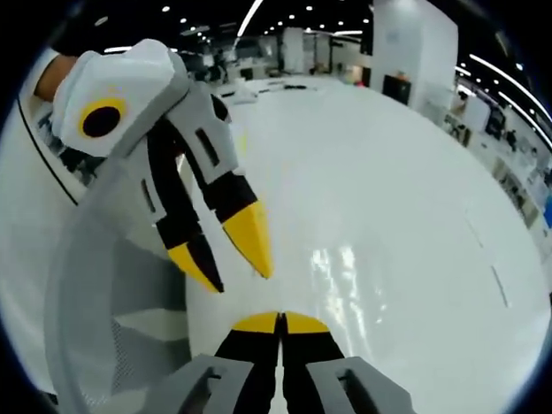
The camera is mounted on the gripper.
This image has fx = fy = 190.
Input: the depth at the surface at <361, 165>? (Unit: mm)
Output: It's roughly 380 millimetres from the lens.
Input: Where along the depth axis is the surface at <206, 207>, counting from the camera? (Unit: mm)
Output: The camera is 315 millimetres from the surface at <206, 207>.
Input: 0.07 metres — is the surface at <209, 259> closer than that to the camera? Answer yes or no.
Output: no
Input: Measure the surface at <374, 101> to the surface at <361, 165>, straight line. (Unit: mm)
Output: Approximately 768 millimetres.
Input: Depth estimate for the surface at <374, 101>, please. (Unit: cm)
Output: It's roughly 82.4 centimetres from the lens.
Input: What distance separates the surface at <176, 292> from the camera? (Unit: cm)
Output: I'd say 21.8 centimetres.
